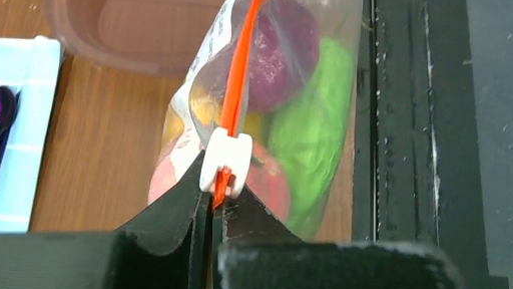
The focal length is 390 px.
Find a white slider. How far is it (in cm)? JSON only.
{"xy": [225, 151], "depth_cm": 10.0}
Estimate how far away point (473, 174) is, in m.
0.425
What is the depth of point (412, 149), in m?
0.443
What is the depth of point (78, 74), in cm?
51.5
